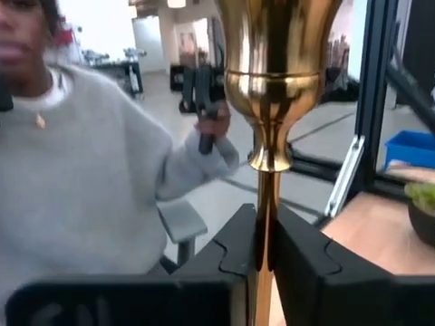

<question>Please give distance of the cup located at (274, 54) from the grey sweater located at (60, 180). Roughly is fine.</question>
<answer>About 502 millimetres.</answer>
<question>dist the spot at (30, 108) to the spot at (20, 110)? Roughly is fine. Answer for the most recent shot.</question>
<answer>About 14 millimetres.</answer>
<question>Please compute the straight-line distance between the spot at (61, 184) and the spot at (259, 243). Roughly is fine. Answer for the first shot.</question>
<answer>About 483 millimetres.</answer>
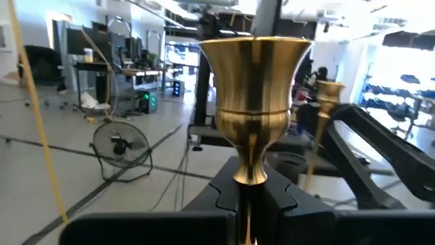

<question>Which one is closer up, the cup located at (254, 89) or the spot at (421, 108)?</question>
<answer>The cup located at (254, 89).</answer>
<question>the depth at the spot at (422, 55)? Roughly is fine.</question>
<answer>About 4338 millimetres.</answer>
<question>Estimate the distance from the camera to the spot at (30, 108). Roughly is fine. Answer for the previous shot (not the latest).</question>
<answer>About 468 millimetres.</answer>
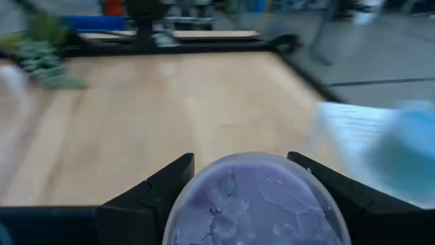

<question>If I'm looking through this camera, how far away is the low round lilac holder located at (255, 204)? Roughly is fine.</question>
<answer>About 66 millimetres.</answer>
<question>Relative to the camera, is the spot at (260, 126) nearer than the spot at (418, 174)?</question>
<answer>No.</answer>
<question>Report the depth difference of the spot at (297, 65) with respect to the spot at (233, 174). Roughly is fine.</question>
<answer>About 510 millimetres.</answer>
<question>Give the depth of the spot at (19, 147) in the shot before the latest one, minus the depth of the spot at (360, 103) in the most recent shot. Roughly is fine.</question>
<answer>346 millimetres.</answer>
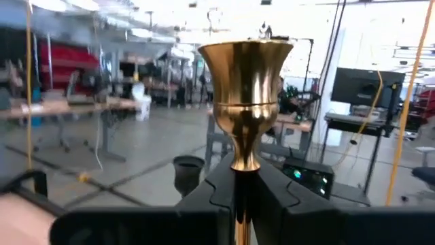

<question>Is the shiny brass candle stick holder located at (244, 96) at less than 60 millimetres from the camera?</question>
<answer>No.</answer>
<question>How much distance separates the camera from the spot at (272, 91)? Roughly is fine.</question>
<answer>About 80 millimetres.</answer>
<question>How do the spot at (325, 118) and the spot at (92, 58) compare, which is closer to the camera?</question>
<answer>The spot at (325, 118).</answer>
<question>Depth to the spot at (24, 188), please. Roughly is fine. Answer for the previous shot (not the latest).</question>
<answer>About 263 millimetres.</answer>
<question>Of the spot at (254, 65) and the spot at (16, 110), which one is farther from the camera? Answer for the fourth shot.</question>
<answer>The spot at (16, 110).</answer>
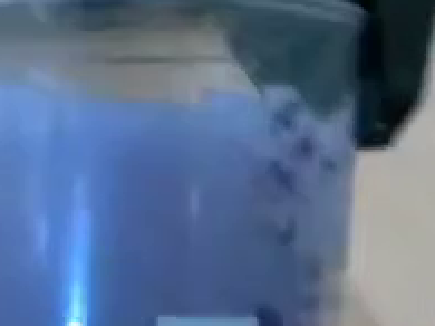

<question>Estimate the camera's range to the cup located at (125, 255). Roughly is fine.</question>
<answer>About 62 millimetres.</answer>
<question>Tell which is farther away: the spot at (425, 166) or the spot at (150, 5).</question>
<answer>The spot at (425, 166).</answer>
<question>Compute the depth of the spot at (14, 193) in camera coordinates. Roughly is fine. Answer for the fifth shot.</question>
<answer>About 62 millimetres.</answer>
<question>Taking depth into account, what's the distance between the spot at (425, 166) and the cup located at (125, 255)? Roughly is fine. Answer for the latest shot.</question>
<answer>About 334 millimetres.</answer>
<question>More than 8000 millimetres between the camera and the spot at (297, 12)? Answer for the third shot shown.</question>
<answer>No.</answer>
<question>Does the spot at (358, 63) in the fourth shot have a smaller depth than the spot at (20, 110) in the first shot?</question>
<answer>No.</answer>
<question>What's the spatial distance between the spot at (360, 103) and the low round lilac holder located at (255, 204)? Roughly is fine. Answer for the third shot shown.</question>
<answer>About 2573 millimetres.</answer>
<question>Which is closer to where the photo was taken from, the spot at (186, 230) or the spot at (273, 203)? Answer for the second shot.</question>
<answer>The spot at (186, 230).</answer>
